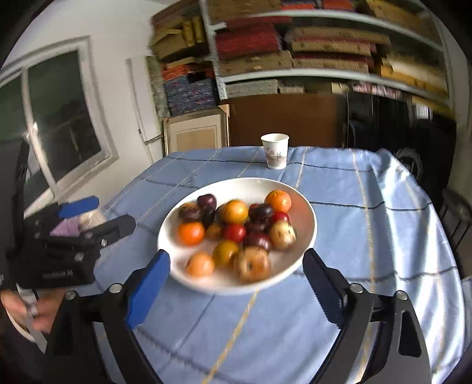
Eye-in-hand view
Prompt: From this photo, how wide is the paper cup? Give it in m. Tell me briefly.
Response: Probably around 0.060 meters.

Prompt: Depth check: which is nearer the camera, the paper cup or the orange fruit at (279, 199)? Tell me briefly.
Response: The nearer one is the orange fruit.

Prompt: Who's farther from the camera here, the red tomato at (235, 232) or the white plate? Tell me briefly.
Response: The white plate is more distant.

